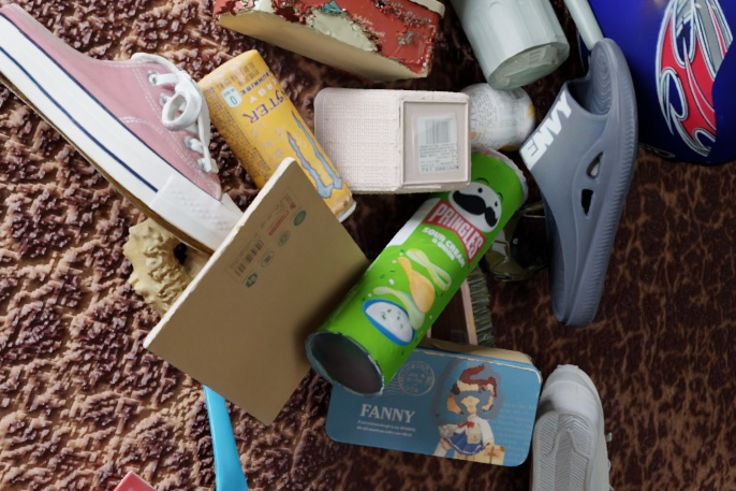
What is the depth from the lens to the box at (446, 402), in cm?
81.3
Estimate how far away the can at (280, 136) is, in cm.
75.5
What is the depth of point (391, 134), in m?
0.759
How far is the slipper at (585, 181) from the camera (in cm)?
86.8
